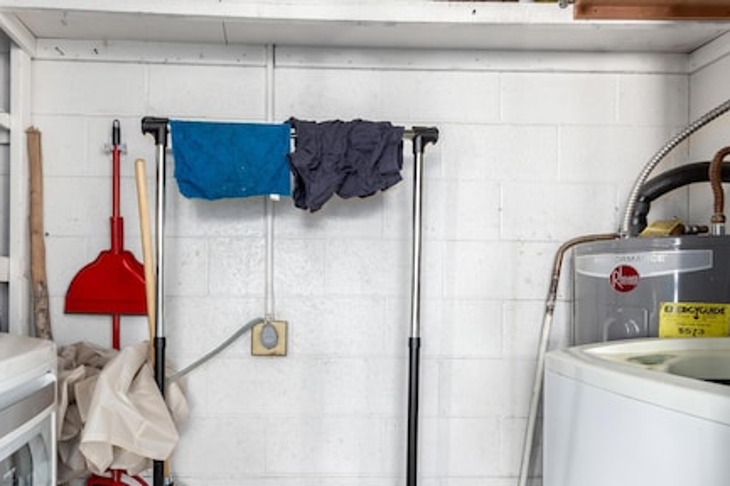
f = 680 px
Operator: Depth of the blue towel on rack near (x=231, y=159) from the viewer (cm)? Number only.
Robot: 203
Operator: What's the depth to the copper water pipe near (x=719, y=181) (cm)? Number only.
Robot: 189
